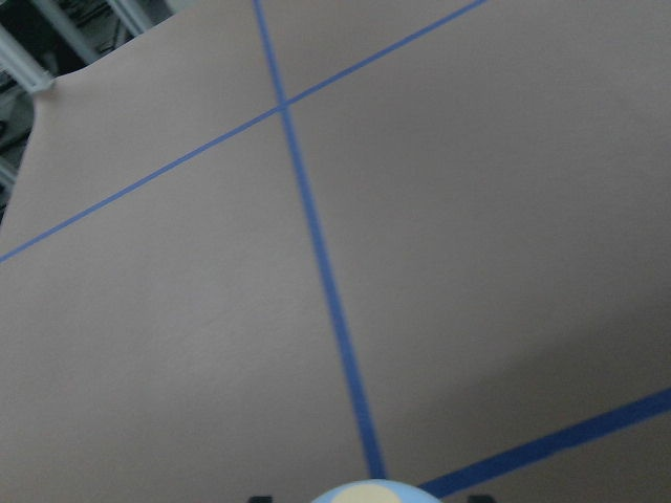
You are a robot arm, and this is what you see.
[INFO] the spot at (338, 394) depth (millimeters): 320
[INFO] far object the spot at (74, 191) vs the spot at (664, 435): spot at (74, 191)
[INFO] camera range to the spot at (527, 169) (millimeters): 349
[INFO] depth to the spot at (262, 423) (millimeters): 331
